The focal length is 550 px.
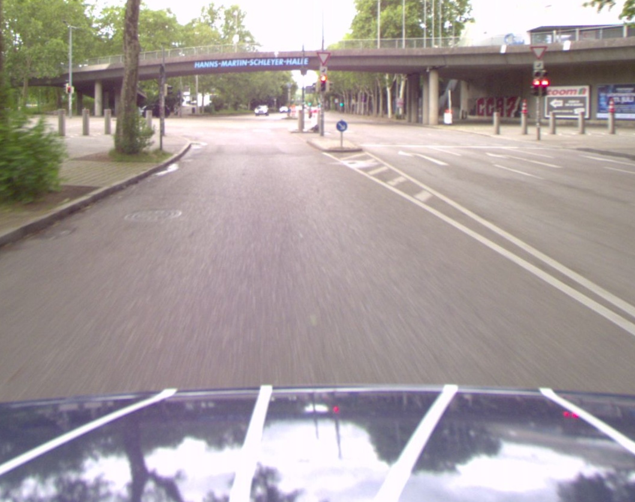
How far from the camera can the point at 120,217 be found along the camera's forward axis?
8.97 metres

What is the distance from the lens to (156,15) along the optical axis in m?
67.3

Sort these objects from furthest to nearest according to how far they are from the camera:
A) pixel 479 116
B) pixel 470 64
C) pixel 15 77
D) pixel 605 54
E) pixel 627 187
pixel 479 116 → pixel 15 77 → pixel 470 64 → pixel 605 54 → pixel 627 187

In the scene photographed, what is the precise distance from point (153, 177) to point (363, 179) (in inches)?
208

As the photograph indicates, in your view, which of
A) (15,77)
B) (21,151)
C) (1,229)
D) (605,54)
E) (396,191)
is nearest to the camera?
(1,229)

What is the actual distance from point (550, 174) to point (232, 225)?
405 inches

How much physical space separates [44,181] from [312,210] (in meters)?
4.55

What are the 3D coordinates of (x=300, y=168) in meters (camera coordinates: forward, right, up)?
(15.66, -0.52, 2.37)

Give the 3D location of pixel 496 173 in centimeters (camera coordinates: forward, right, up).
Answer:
(1521, 477, 216)

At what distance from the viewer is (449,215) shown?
9.04m

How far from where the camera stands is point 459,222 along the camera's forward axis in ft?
27.8

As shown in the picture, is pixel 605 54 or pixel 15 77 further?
pixel 15 77

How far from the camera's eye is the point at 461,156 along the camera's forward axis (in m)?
20.5

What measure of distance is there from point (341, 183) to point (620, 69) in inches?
1526

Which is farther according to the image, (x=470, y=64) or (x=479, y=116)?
(x=479, y=116)

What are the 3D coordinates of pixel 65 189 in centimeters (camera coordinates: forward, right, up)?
(1065, -511, 118)

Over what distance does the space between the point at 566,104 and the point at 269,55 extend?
85.2 ft

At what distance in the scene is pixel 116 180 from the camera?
12155 millimetres

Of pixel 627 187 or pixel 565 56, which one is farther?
pixel 565 56

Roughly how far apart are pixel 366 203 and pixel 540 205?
3097mm

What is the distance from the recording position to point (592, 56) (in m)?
39.0

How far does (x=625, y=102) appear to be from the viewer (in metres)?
41.9

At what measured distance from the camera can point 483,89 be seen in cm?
6094
